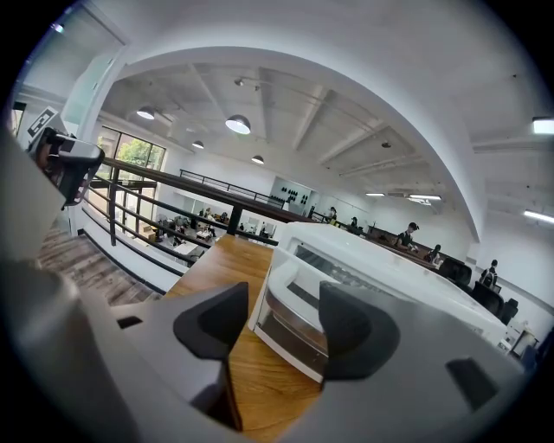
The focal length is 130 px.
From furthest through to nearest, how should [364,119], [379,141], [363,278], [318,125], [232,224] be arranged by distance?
[318,125], [379,141], [364,119], [232,224], [363,278]

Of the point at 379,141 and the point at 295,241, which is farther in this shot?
the point at 379,141

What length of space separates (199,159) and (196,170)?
1.772 ft

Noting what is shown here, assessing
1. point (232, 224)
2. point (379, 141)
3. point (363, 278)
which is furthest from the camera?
point (379, 141)

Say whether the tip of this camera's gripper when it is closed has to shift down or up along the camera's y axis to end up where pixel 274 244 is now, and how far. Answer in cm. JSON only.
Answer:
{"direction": "down", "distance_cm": 11.4}

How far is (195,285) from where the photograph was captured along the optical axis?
303mm

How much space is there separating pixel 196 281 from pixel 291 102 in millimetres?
4260

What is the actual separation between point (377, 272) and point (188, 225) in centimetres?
677.3

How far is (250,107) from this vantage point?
3.299 metres

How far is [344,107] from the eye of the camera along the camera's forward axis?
7.706ft

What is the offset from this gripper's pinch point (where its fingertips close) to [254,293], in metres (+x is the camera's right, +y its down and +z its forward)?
(-0.071, 0.174, 0.260)

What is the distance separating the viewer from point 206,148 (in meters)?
5.104

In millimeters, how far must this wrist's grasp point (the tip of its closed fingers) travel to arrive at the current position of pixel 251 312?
270

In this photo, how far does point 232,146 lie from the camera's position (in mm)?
5228

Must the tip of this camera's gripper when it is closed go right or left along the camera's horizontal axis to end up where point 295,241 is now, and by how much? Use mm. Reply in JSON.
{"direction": "right", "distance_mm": 29}

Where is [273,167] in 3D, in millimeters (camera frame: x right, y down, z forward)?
(-329, -2335, 5596)

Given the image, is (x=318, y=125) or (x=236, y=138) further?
(x=236, y=138)

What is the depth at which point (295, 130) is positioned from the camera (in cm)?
418.7

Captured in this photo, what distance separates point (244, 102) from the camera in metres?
3.099

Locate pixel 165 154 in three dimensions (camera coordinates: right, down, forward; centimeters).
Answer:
(-531.8, -303.3, 453.8)

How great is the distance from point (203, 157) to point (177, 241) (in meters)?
3.856

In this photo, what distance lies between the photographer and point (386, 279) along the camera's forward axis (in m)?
0.114

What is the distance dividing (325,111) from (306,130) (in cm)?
118.2

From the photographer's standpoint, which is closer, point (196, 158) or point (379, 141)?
point (379, 141)

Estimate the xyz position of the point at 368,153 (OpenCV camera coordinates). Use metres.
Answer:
(2.817, -2.127, 3.481)

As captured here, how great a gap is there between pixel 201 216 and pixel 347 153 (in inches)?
197.58

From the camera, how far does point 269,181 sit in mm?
5682
